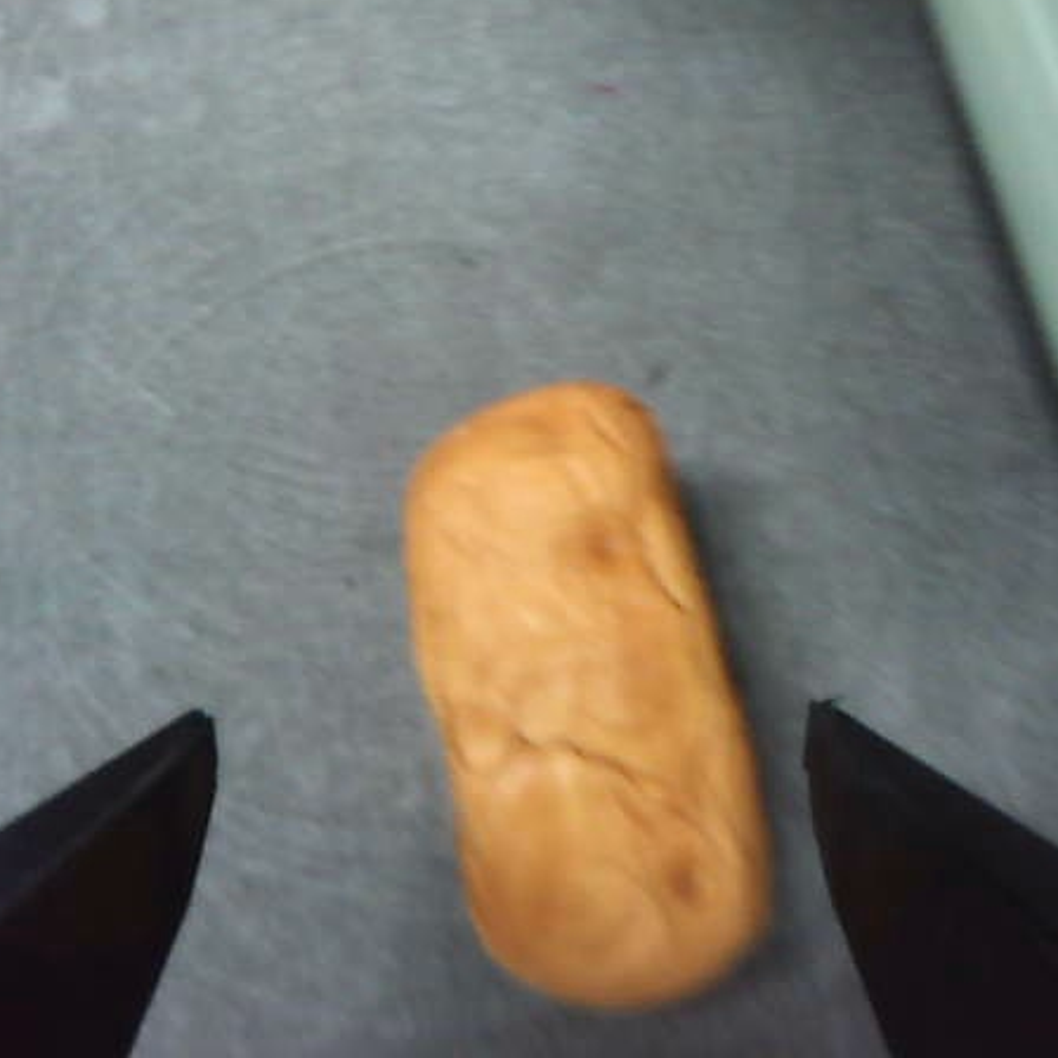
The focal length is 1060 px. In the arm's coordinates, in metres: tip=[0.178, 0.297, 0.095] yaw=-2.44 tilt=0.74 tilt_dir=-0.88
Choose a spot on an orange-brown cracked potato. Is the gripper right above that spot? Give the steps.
Orange-brown cracked potato: at (615, 844)
Spot straight below the gripper: (512, 770)
Offset right in the image ≈ 0.014 m
Offset up in the image ≈ -0.009 m
Image right, in the arm's axes = (cos(yaw), sin(yaw)) = (cos(-2.44), sin(-2.44)) = (-0.764, -0.645)
Image up, in the arm's axes = (-sin(yaw), cos(yaw)) = (0.645, -0.764)
Move = offset right * image right + offset up * image up = 0.014 * (-0.764, -0.645) + (-0.009) * (0.645, -0.764) = (-0.017, -0.002) m
New position = tip + move = (0.178, 0.297) + (-0.017, -0.002) = (0.161, 0.295) m
Distance to move = sqrt((-0.017)^2 + (-0.002)^2) = 0.017 m
Lined up (within 0.02 m)? 0.017 < 0.02, so yes
